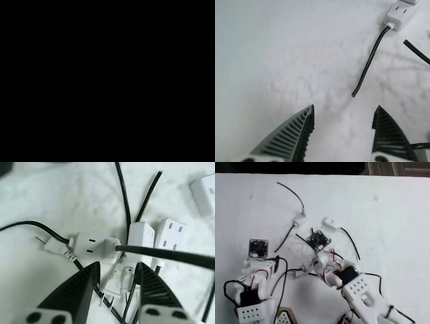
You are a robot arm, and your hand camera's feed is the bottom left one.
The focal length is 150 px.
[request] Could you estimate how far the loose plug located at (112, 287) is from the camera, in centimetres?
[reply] 17.1 centimetres
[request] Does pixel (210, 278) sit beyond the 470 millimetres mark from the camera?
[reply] no
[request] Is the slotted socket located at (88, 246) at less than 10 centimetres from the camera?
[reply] no
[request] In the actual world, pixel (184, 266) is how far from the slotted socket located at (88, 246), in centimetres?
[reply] 12.3 centimetres
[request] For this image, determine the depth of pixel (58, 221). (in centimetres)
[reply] 19.1 centimetres
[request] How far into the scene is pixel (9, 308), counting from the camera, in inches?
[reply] 7.0 inches
